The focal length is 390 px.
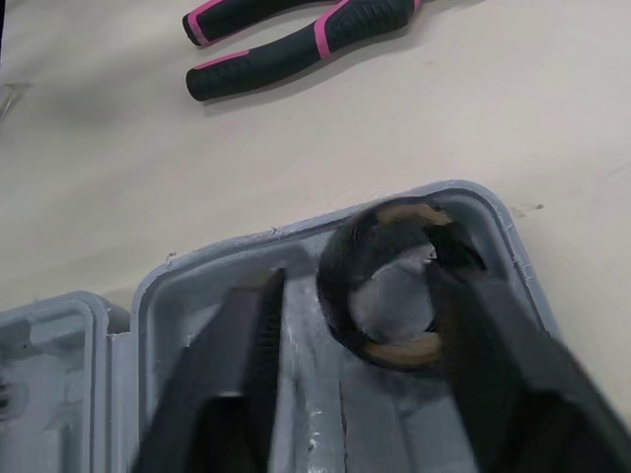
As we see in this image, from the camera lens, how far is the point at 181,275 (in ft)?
0.43

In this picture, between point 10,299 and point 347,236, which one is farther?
point 10,299

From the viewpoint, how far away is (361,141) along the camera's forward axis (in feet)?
0.52

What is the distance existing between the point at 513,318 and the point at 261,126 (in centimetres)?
13.8

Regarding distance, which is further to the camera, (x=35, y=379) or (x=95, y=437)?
(x=35, y=379)

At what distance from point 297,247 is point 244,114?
8.3 centimetres

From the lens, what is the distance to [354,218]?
9.7cm

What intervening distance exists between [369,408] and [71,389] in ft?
0.35

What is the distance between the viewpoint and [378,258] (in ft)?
0.37

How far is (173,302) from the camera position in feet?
0.45

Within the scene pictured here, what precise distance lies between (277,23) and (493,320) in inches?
6.99

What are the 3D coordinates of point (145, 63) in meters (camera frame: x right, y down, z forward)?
(-0.094, -0.094, 0.207)

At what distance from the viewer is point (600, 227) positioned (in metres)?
0.12

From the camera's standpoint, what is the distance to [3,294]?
0.568 feet

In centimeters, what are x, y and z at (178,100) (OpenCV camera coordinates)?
(-7.0, -6.9, 19.2)

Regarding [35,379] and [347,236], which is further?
[35,379]

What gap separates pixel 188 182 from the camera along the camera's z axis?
0.563ft

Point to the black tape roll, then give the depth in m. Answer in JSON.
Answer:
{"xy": [390, 287], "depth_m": 0.120}
